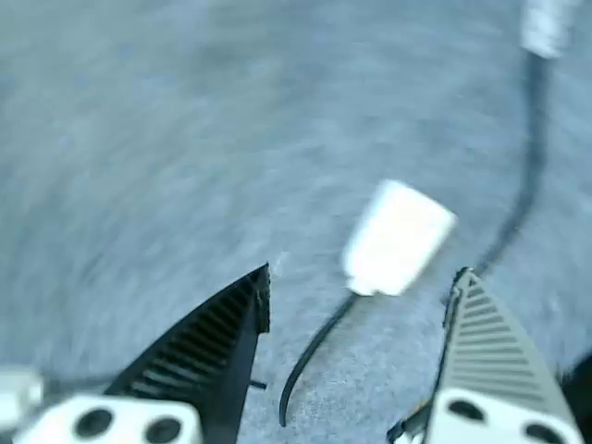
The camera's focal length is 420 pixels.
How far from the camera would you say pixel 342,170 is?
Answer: 191 millimeters.
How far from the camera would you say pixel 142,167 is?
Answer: 189 millimeters.
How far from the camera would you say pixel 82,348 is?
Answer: 241 millimeters.
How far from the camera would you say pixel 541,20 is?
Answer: 163 millimeters.
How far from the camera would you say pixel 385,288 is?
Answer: 200 millimeters.
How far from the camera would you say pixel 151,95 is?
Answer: 173 millimeters.
